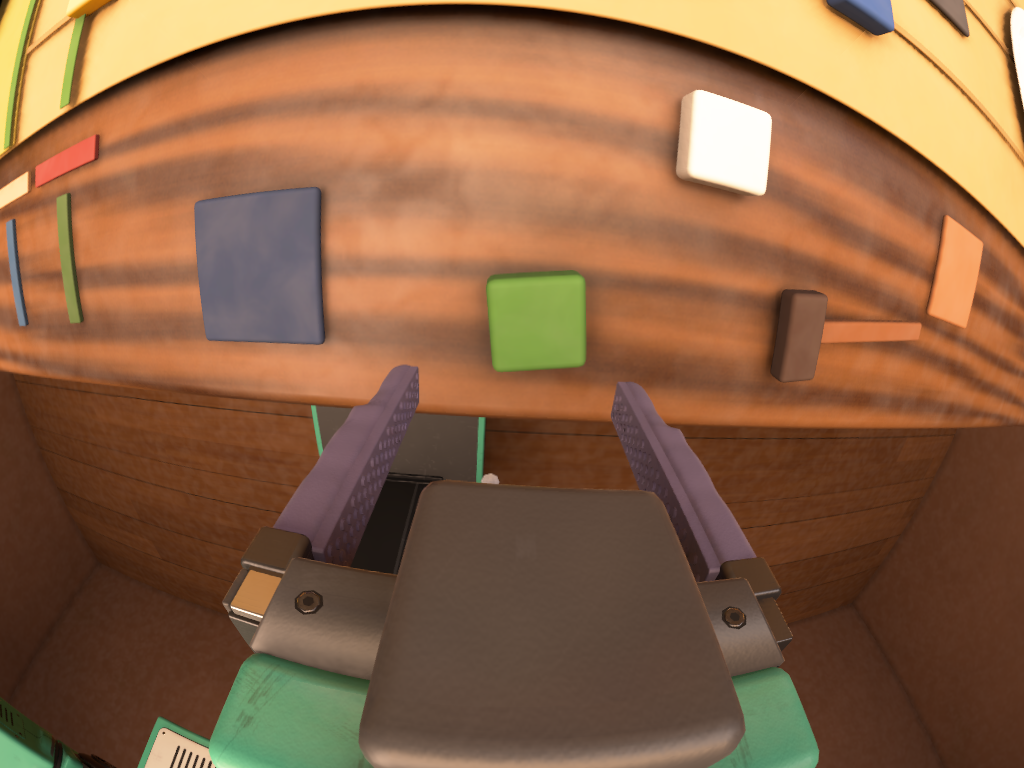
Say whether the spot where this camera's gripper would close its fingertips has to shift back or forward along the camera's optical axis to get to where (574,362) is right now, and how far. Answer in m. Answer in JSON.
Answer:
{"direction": "forward", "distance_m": 0.066}

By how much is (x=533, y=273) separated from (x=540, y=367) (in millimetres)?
54

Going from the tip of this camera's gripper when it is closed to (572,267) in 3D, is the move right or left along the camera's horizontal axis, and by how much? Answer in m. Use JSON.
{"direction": "right", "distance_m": 0.034}

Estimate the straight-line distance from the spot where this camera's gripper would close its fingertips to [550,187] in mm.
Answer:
125

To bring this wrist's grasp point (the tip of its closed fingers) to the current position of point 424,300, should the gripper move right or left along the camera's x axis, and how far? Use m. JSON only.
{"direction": "left", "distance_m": 0.055}

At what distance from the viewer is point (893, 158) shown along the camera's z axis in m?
0.19

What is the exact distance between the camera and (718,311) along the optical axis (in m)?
0.25

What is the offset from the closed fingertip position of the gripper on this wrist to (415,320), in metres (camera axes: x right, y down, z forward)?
(-0.061, -0.042, 0.077)

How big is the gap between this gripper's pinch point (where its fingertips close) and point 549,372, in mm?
97

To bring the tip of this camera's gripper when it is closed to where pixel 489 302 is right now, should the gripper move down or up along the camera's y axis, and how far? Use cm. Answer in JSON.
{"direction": "up", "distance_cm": 4.7}

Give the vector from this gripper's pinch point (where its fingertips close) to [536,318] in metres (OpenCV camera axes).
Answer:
(0.011, -0.039, 0.054)

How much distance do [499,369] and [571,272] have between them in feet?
0.23

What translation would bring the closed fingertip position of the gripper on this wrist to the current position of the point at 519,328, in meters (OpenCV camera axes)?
(0.002, -0.034, 0.056)

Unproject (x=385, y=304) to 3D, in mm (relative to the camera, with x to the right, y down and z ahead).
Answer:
(-77, -49, 241)

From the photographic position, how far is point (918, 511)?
4.865 ft

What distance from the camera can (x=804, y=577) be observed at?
1603mm

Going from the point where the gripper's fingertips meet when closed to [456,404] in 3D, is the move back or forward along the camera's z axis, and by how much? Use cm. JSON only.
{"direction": "forward", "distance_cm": 10.2}

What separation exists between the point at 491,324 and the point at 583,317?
5.1cm

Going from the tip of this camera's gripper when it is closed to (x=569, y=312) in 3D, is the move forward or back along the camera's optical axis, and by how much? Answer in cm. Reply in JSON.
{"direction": "forward", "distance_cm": 5.3}

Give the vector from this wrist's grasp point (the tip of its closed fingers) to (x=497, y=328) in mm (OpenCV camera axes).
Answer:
(-10, -34, 56)
